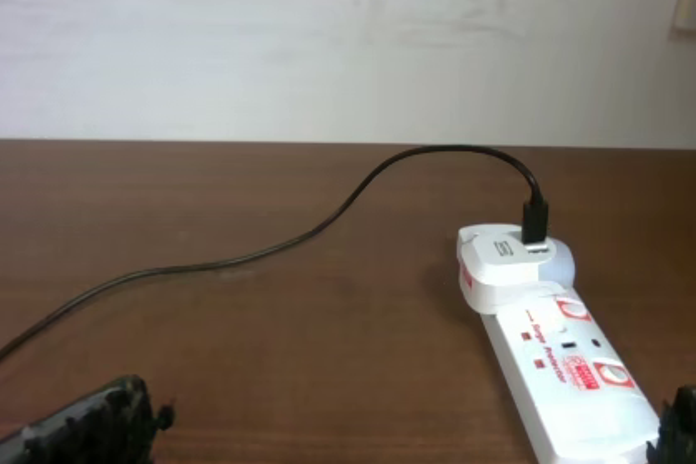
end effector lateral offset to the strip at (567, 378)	right by 8 centimetres
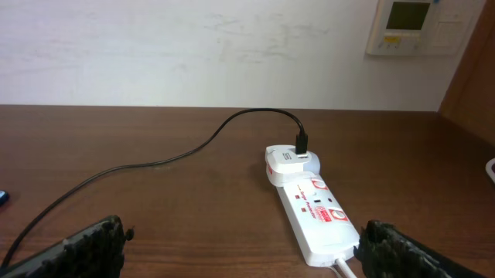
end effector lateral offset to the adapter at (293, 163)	right by 6 centimetres
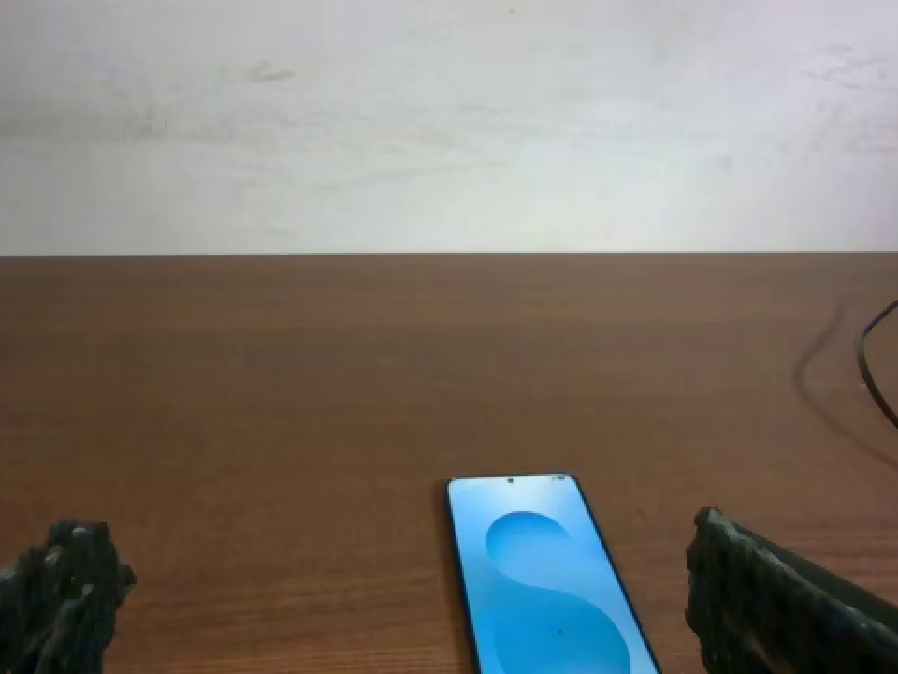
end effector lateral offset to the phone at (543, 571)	right by 7 centimetres
